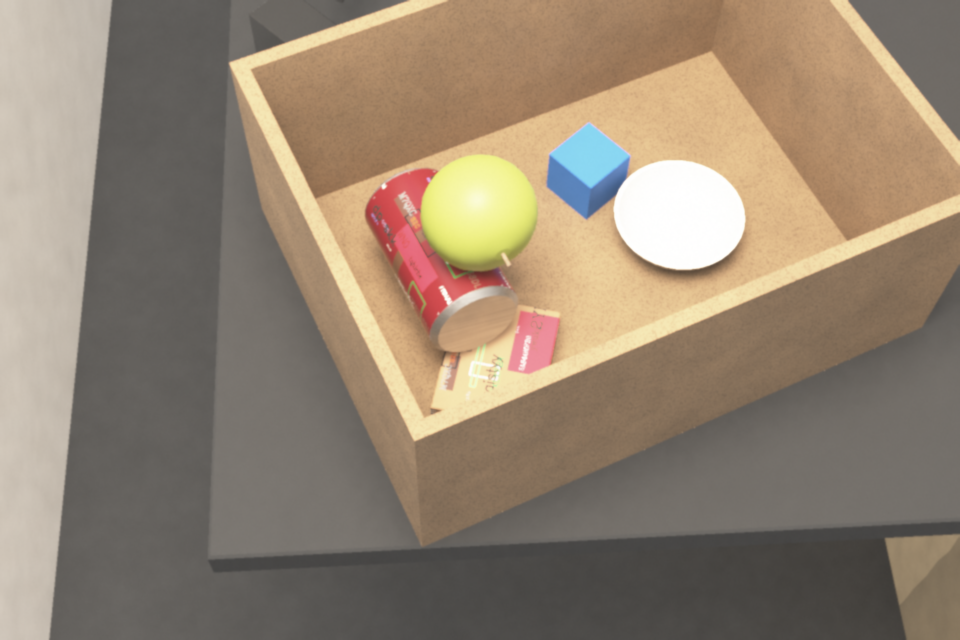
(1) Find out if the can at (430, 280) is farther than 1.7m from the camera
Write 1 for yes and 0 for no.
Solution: 0
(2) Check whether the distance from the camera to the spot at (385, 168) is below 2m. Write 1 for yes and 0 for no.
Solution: 1
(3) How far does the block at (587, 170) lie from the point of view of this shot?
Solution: approximately 1.017m
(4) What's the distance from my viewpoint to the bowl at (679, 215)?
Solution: approximately 1.045m
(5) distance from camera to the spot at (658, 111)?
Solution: approximately 1.099m
